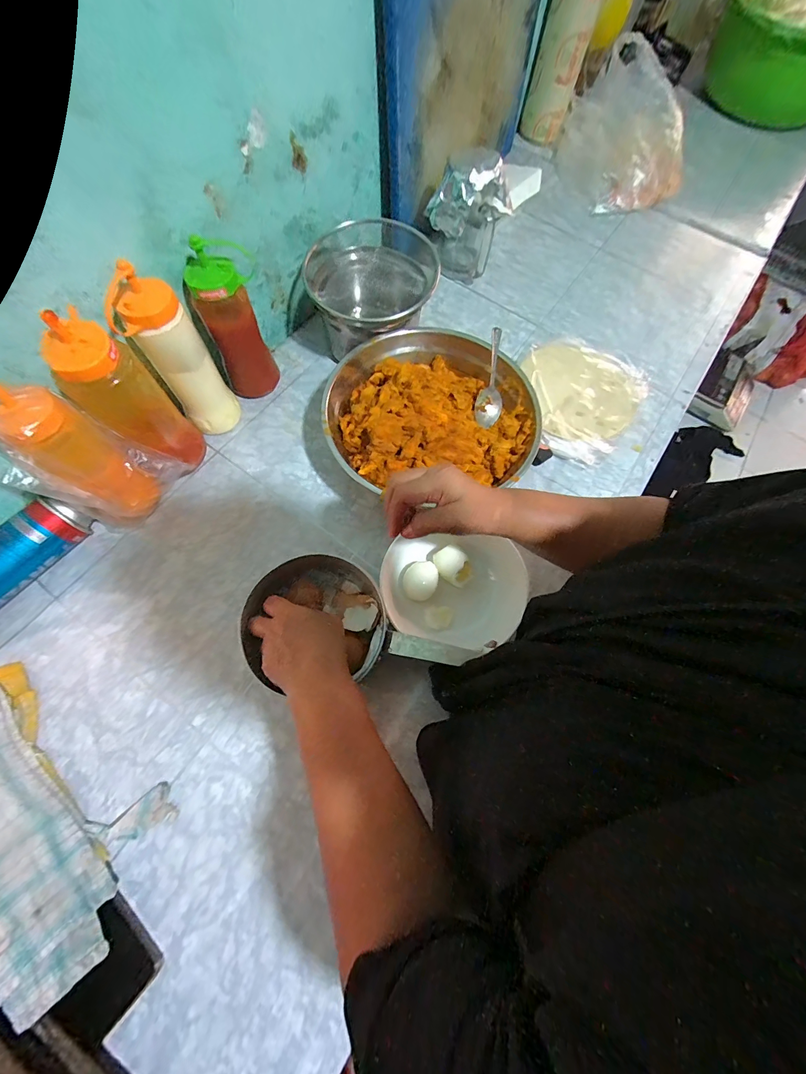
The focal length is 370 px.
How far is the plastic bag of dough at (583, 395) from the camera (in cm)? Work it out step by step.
Opposite edges: (530, 383), (647, 384)
Physical size across the view ≈ 19.2 cm
Size in the image = √((647 − 530)² + (384 − 383)²) = 117 px
Depth = focal length × physical size / size in the image = 370 × 19.2 / 117 = 60.7 cm
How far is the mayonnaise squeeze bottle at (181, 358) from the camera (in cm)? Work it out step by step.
Opposite edges: (114, 271), (240, 419)
Physical size across the view ≈ 25.3 cm
Size in the image = √((240 − 114)² + (419 − 271)²) = 194 px
Depth = focal length × physical size / size in the image = 370 × 25.3 / 194 = 48.3 cm
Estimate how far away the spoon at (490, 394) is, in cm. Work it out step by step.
Opposite edges: (501, 330), (479, 426)
Physical size across the view ≈ 14.1 cm
Size in the image = √((501 − 479)² + (426 − 330)²) = 98 px
Depth = focal length × physical size / size in the image = 370 × 14.1 / 98 = 53.2 cm
